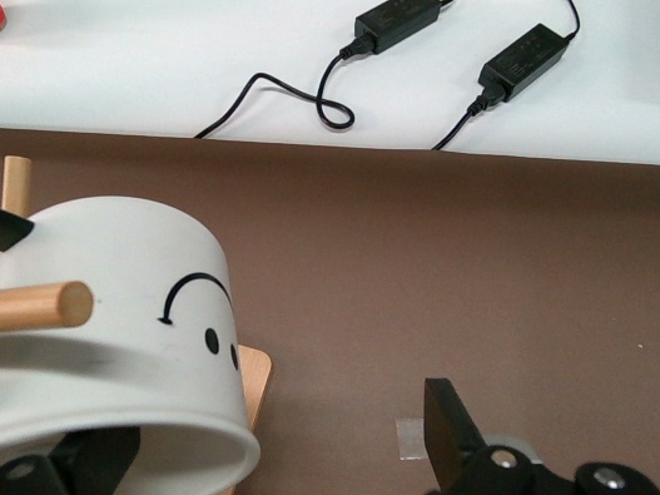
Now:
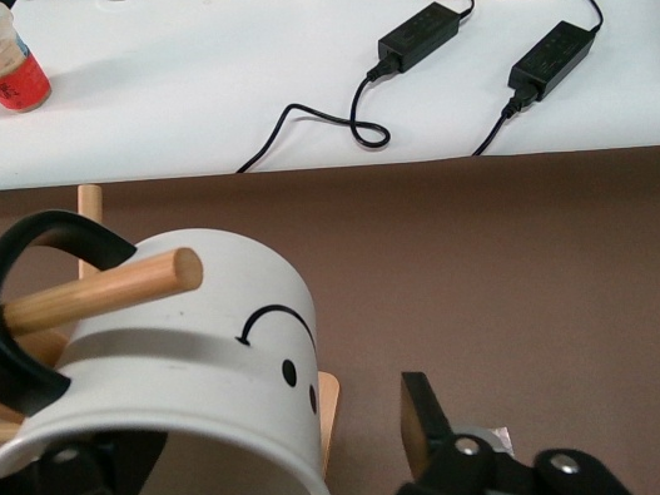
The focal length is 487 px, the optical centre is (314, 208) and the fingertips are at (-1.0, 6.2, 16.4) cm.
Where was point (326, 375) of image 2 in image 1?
[258, 352]
